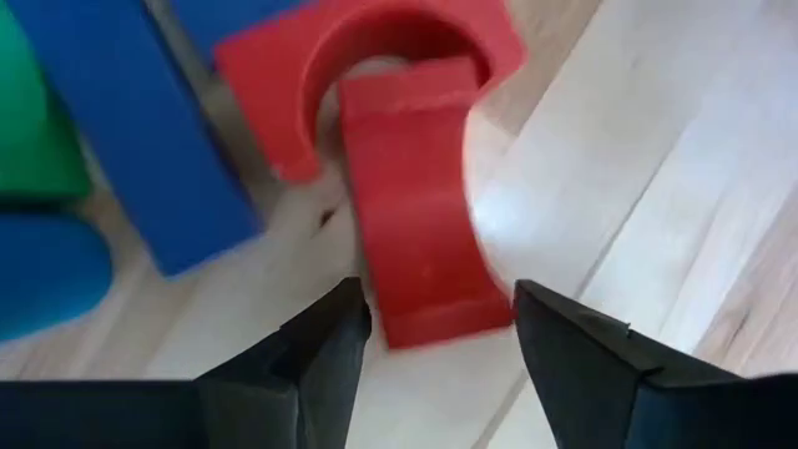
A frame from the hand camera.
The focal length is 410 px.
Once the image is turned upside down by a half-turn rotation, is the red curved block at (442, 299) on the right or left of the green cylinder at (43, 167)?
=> left
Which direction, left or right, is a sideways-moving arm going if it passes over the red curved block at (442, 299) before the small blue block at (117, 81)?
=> left
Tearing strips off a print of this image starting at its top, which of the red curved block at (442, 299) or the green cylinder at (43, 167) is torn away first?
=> the green cylinder
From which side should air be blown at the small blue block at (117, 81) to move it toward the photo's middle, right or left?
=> left
